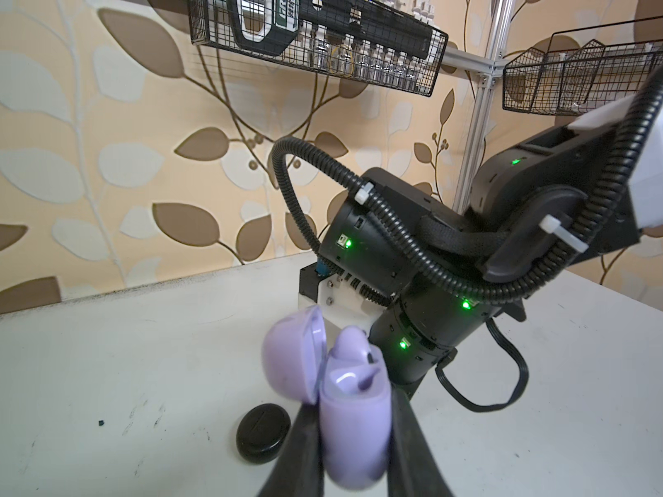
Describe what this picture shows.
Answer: A gripper holds a small, rounded lilac object over a white table, with a black robot arm behind it and leaf-patterned wallpaper on the wall.
How far would I have to move to get from the point at <270, 416> to the lilac charging case located at <355, 430> in a straight line in centimetres? Number only.
Answer: 24.3
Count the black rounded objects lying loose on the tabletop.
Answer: There is one black rounded object lying on the tabletop.
Is the distance from the camera to the lilac charging case located at <355, 430> smaller than the distance from the camera to the point at <274, 17>? Yes or no?
Answer: Yes
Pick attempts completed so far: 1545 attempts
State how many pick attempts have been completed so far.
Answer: 1545 pick attempts have been completed so far.
Roughly how far is the point at <583, 16> from the point located at <352, 346> in the actual scene in centimetres? Number only.
Answer: 86.7
Now determine: the point at <395, 351> or the point located at <352, 346>, which is farther from the camera?
Answer: point at <395, 351>
